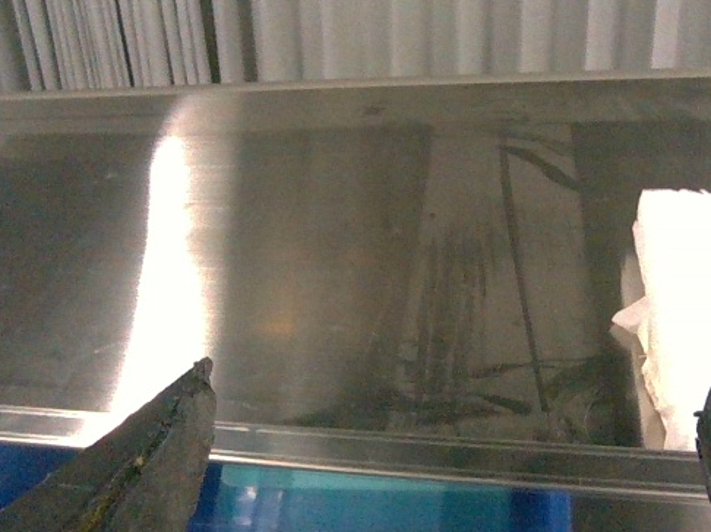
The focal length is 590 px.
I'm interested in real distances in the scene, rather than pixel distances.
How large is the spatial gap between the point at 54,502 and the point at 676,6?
45.88 inches

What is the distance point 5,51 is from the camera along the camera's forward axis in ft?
4.301

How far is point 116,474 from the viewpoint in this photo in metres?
0.075

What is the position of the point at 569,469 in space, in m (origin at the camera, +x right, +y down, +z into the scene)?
(0.099, 0.094, 0.263)

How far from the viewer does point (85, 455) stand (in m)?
0.080

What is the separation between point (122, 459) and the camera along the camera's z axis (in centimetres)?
7.8

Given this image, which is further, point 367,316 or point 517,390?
point 367,316

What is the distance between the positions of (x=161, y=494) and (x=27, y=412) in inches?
12.29

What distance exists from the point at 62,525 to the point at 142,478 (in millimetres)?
12

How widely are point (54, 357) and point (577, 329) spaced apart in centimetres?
29.5

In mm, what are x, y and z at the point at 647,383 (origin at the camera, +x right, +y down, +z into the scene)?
(132, 53, 253)

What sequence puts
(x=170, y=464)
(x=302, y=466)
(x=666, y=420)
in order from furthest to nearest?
1. (x=302, y=466)
2. (x=666, y=420)
3. (x=170, y=464)

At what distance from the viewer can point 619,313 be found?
29.0 centimetres

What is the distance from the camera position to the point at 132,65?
4.106 ft

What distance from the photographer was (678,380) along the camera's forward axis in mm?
246

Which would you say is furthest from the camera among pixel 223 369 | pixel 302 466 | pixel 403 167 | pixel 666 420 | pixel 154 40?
pixel 154 40

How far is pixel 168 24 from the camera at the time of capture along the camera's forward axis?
1196mm

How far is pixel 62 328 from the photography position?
371 millimetres

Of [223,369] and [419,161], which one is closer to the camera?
[223,369]

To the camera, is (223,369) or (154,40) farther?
(154,40)

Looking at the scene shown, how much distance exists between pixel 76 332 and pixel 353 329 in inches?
6.71

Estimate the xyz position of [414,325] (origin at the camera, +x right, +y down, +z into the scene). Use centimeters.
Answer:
(3.4, 3.3, 32.8)

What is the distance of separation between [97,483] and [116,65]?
4.438 ft
